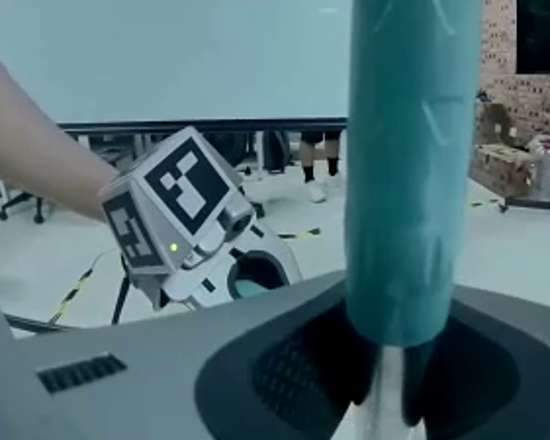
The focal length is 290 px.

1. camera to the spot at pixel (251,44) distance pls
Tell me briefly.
Approximately 15.3 inches.
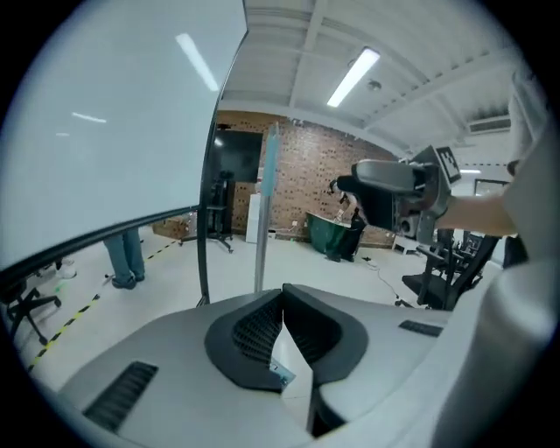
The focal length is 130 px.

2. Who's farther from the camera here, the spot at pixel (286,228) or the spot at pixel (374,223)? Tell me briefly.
The spot at pixel (286,228), it's more distant.
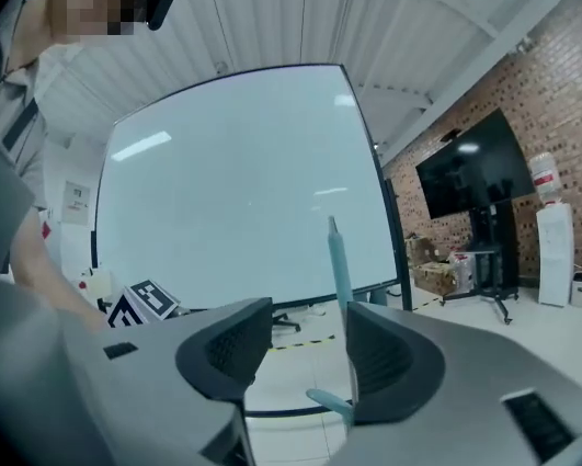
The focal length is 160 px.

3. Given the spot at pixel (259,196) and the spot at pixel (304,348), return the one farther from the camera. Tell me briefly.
The spot at pixel (304,348) is further.
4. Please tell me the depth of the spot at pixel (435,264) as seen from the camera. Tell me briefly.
I'd estimate 71.0 inches.
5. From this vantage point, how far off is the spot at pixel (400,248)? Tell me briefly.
About 16.9 inches.
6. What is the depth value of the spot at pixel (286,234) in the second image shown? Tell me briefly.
101.2 inches.
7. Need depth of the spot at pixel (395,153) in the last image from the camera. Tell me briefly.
I'd estimate 107.0 inches.
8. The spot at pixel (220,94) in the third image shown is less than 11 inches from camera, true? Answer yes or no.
No.
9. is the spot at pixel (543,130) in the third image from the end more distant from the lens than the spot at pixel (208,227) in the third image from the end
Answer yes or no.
Yes.
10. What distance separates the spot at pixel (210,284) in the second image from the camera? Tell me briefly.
Roughly 41.5 inches.
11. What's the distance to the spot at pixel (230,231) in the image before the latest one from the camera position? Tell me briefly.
It's about 93.8 inches away.
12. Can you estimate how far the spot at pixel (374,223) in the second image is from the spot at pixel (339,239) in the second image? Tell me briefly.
My estimate is 81.0 inches.
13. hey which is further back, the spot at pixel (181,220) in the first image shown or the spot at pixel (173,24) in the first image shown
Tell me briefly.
The spot at pixel (173,24) in the first image shown is deeper.
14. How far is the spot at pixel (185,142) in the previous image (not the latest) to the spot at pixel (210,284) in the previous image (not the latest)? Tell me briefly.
That's roughly 46.6 inches.
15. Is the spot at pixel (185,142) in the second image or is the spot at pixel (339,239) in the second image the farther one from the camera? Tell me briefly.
Probably the spot at pixel (339,239) in the second image.
